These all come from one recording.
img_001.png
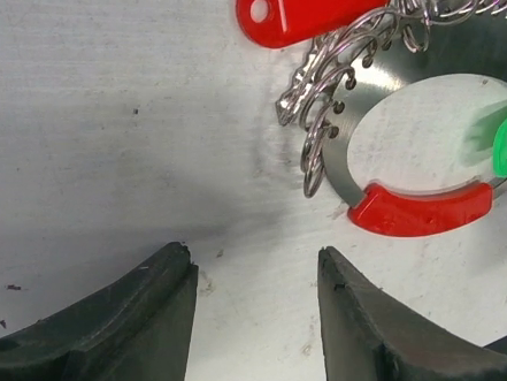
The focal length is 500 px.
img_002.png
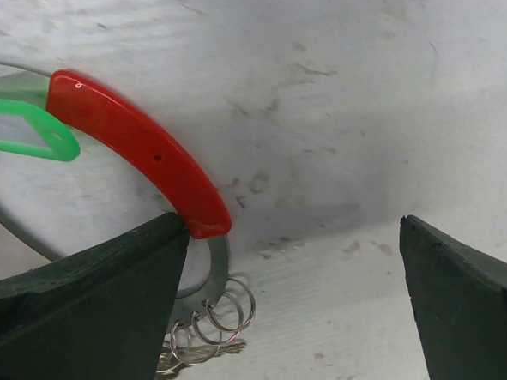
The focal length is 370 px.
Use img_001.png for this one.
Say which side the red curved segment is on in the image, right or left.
right
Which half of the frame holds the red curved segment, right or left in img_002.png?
left
